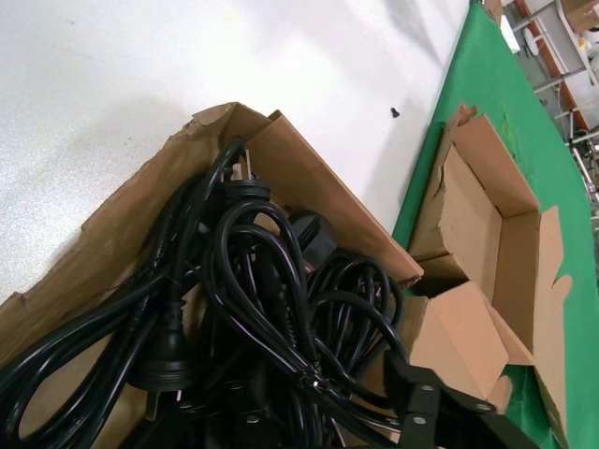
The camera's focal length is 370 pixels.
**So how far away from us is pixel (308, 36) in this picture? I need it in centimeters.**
36.9

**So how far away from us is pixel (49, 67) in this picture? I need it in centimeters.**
20.8

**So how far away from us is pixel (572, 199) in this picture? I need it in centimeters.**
83.0

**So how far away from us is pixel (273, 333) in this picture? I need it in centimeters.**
17.3

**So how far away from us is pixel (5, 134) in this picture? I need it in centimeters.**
18.8

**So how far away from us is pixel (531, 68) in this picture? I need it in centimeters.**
405.3

